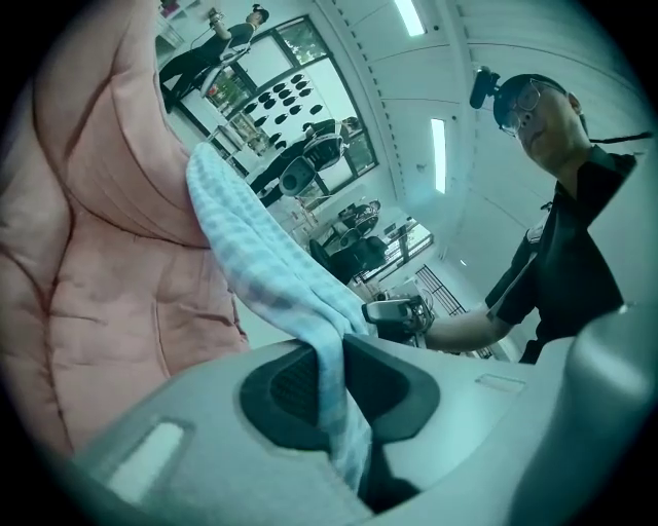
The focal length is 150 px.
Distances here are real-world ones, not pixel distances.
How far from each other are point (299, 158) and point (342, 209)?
188.8 centimetres

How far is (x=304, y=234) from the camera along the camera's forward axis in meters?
3.18

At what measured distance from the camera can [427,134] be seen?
192.0 centimetres

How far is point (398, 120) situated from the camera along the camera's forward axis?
2226 mm

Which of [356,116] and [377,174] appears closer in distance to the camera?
[356,116]

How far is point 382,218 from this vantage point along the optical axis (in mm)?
4556

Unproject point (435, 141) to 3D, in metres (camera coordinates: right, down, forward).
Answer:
(1.370, -1.539, 1.550)

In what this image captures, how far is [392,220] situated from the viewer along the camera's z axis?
474.7cm

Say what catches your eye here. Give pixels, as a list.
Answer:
- cloth [334, 390]

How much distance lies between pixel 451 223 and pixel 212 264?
12.757 ft

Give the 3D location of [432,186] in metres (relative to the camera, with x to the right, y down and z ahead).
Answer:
(2.061, -1.453, 2.719)

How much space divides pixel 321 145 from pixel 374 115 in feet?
7.08

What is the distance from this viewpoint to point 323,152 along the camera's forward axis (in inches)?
58.03

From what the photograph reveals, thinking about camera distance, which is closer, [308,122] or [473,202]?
[473,202]

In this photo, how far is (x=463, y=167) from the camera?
5.530ft

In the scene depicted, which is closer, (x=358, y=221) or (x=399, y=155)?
(x=358, y=221)

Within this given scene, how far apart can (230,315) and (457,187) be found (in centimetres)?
323.4

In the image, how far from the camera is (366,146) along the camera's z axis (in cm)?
309.9
